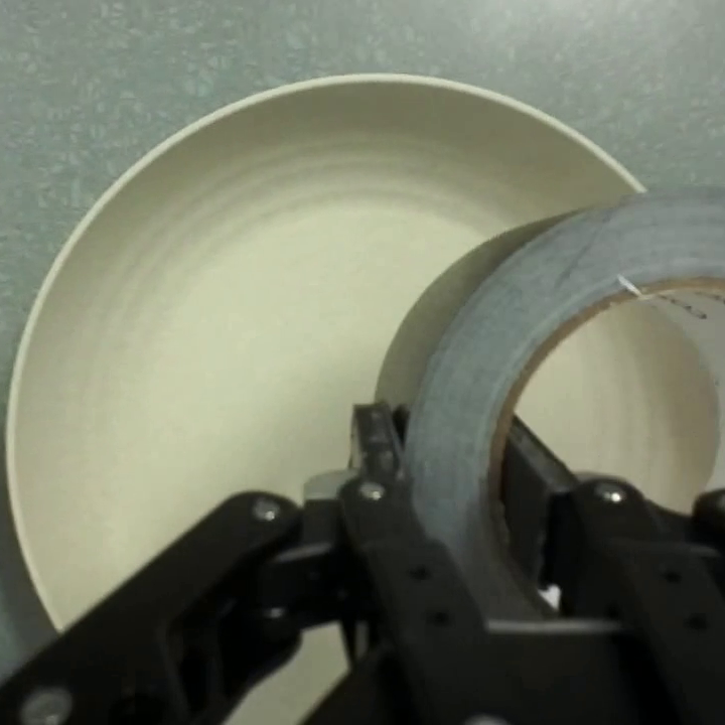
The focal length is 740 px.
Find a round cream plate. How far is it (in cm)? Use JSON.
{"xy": [249, 263], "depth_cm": 27.4}
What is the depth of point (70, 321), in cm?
25.3
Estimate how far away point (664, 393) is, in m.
0.28
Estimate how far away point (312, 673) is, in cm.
28.3
